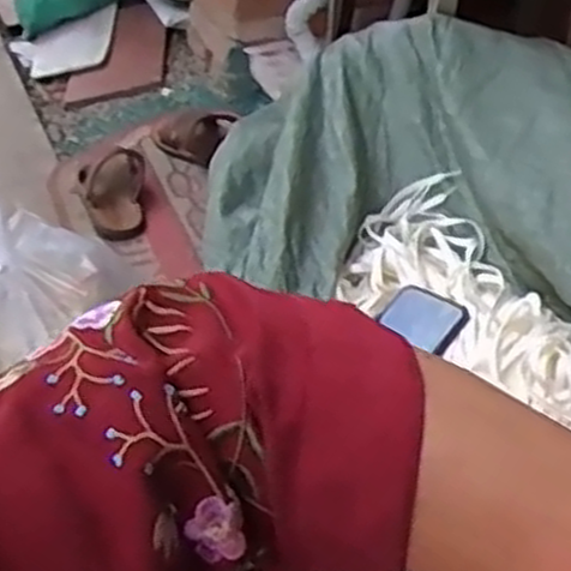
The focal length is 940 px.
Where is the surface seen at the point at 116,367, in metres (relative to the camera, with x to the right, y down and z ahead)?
(-0.047, 0.023, 0.260)

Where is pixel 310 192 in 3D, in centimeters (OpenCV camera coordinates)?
(2.4, -9.1, 91.2)

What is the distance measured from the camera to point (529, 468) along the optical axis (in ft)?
0.841

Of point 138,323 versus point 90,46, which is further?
point 90,46

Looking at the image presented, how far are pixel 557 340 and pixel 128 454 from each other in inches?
21.98

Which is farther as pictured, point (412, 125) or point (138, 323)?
point (412, 125)

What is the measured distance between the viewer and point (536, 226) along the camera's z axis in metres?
0.830

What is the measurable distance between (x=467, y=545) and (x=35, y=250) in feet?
2.499

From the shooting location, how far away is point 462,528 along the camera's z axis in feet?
0.845

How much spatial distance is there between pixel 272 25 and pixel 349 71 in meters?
0.604

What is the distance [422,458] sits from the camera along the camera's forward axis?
0.255 meters

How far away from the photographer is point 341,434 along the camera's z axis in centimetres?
25.5

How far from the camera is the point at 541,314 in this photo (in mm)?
791

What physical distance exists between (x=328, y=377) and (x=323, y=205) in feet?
2.147

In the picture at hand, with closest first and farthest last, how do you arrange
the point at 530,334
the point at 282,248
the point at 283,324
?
the point at 283,324 → the point at 530,334 → the point at 282,248

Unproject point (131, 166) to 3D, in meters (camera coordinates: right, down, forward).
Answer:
(-0.237, -0.184, 1.424)

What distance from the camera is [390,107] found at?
100.4 cm

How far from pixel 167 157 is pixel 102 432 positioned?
125.2 centimetres

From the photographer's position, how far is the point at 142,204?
4.600 feet

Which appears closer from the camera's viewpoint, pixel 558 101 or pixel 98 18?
pixel 558 101

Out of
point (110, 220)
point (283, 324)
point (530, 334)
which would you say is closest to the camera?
point (283, 324)

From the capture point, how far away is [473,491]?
25.6 cm

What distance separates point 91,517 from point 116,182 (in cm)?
121.7
